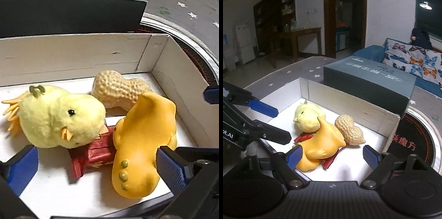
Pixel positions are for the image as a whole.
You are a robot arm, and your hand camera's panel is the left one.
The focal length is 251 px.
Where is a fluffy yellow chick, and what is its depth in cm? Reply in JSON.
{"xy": [56, 118], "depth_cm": 19.6}
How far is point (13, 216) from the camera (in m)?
0.061
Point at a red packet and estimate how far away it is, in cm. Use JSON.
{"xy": [93, 158], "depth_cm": 21.4}
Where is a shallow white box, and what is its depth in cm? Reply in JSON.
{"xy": [59, 55], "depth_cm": 27.6}
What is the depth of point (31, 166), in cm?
12.2
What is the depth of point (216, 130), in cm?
24.9
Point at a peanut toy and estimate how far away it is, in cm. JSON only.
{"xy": [117, 90], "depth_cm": 25.4}
